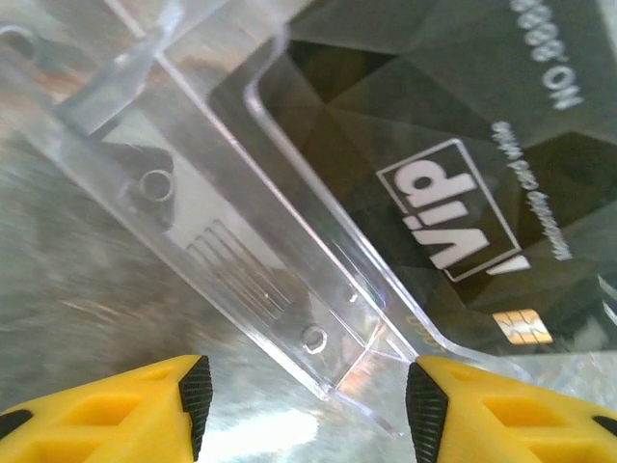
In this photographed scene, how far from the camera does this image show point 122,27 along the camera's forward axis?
8.3cm

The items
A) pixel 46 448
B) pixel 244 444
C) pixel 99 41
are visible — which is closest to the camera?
pixel 46 448

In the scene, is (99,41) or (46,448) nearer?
(46,448)

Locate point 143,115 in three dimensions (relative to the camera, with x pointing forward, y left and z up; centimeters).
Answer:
(8.6, 3.7, 2.7)

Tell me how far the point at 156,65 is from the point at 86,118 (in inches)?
0.78

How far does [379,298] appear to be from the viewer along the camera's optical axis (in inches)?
4.82

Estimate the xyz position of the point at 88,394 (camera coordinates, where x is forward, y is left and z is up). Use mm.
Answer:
(70, 40, -30)

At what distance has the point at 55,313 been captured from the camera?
82 mm

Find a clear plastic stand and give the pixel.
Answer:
(242,260)

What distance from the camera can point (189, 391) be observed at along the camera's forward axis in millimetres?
81

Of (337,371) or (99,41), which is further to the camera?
(337,371)

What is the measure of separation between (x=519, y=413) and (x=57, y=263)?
0.323 feet

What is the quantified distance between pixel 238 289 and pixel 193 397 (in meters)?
0.029

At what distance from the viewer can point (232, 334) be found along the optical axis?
10.1cm

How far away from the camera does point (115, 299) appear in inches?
3.45

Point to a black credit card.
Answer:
(464, 145)

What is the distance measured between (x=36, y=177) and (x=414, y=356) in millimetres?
122

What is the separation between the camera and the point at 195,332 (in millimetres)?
97

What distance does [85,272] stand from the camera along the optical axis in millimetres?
84
